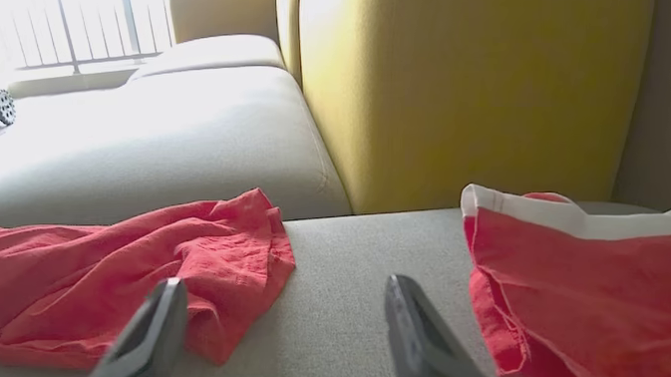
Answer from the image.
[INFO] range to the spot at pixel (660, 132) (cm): 59.2
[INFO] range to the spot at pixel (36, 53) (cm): 375.2
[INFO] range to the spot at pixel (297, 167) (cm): 71.7
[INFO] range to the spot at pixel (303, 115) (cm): 102.7
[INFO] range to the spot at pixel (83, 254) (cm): 32.6
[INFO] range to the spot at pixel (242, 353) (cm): 27.6
